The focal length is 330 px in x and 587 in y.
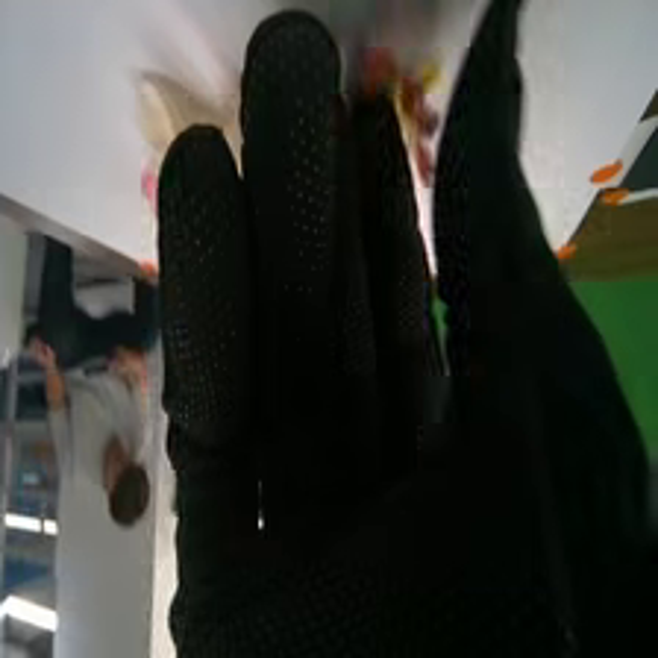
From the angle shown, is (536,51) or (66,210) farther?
(66,210)

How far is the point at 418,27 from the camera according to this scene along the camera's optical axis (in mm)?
103

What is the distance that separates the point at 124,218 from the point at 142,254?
0.042 meters

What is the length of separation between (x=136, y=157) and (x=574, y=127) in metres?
0.193

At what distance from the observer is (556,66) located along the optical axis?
115mm

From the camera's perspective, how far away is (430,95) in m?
0.124

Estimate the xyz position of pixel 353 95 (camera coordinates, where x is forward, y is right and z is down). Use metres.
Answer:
(0.118, 0.008, -0.046)

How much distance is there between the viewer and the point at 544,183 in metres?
0.171

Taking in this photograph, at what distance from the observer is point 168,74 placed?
116mm

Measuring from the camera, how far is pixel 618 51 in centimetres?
11.0

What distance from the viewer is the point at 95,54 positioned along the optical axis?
11.0cm

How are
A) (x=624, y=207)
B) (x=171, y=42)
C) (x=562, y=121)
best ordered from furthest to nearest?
(x=624, y=207), (x=562, y=121), (x=171, y=42)

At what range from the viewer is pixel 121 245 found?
0.226 meters

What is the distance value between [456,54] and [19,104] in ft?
0.537

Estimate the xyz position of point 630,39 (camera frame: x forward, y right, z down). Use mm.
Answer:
(107, 97, -53)

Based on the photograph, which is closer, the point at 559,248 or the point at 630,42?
the point at 630,42

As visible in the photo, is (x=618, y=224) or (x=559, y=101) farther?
(x=618, y=224)

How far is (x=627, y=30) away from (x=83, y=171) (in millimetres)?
222

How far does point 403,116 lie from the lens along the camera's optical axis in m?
0.132

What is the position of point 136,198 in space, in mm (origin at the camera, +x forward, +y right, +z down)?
(179, -106, -39)

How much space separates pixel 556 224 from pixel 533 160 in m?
0.069

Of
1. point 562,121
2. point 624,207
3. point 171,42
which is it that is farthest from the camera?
point 624,207
